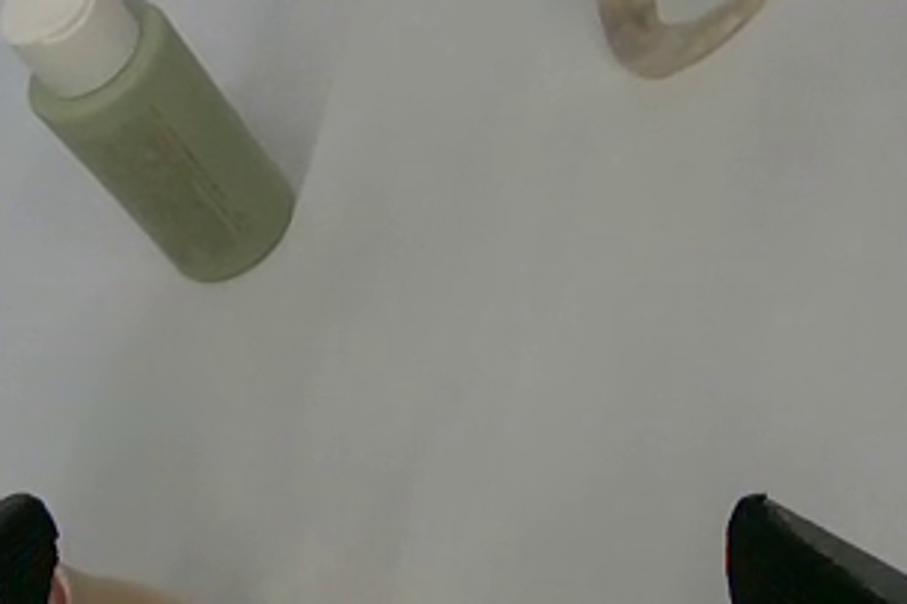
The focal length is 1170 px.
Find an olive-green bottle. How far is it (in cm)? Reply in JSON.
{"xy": [120, 81], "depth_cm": 47.5}
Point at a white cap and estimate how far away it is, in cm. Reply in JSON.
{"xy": [66, 22], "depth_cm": 45.4}
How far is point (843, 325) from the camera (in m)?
0.426
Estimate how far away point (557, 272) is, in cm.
49.0
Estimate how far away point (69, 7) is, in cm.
45.6
